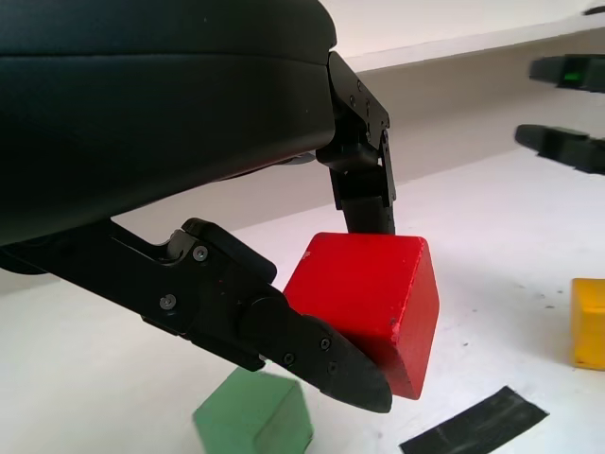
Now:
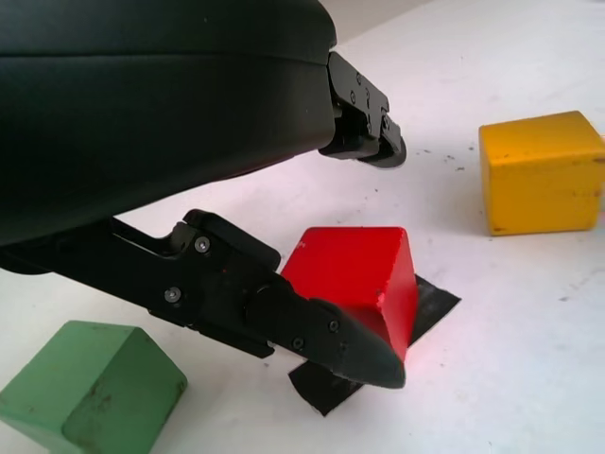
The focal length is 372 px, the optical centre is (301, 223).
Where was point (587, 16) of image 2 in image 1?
out of view
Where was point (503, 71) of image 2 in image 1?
[586, 227]
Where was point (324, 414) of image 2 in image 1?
out of view
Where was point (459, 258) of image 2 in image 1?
[547, 380]
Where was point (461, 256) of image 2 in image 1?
[548, 379]
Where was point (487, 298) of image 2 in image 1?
[573, 418]
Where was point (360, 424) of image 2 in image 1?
out of view
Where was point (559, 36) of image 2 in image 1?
out of view
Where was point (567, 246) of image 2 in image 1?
out of view
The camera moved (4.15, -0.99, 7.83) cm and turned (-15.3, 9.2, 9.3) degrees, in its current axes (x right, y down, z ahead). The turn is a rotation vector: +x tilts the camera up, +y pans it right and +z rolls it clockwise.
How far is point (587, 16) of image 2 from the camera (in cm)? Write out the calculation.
In image 1: out of view, so can't triangulate
Estimated depth ≈ 34.5 cm
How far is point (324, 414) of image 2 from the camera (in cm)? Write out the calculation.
In image 1: out of view, so can't triangulate
Estimated depth ≈ 15.6 cm
